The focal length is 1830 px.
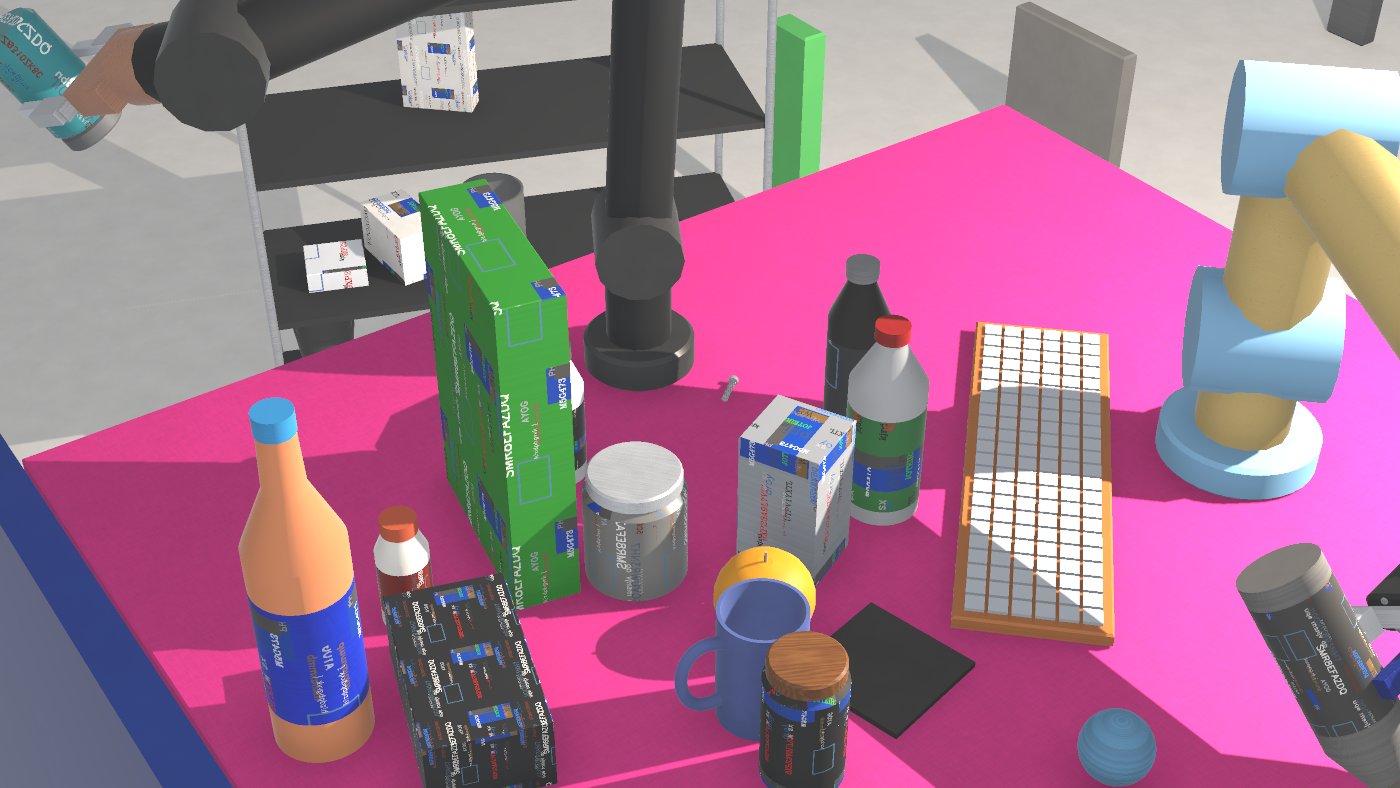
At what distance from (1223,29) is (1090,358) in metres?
2.495

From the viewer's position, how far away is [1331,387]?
5.117 feet

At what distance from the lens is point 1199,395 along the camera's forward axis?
1.648 metres

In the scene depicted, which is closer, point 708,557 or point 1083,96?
point 708,557

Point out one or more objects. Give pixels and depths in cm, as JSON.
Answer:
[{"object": "jar", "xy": [45, 73], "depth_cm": 153.1}, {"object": "box", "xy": [503, 389], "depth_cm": 137.3}]

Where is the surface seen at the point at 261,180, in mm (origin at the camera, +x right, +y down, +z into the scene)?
(-533, -259, 2228)

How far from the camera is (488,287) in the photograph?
4.447ft

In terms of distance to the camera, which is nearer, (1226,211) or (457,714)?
(457,714)

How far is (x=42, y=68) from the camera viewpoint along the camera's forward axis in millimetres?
1529

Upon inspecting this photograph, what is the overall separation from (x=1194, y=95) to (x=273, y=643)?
2899mm

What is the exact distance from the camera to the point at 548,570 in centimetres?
149.5

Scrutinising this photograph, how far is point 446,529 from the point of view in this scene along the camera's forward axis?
1588 mm

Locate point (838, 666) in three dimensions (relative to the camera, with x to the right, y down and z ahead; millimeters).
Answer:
(97, 191, 1288)

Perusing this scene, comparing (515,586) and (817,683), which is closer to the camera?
(817,683)

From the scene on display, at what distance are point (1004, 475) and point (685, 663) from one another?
16.23 inches

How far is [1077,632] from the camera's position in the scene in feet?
4.823

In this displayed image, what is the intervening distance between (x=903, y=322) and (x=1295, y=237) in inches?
12.73

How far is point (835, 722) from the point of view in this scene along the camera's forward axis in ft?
4.258
